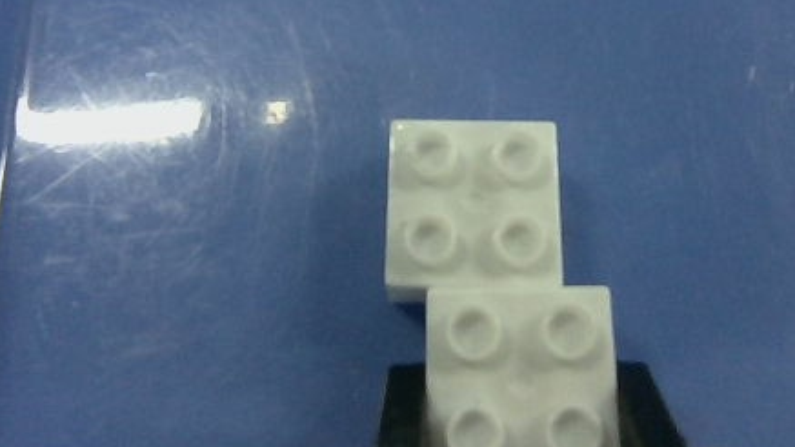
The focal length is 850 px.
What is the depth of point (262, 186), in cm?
17.6
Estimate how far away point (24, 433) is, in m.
0.157
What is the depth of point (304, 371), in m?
0.163
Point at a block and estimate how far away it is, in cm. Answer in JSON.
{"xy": [521, 362], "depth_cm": 14.2}
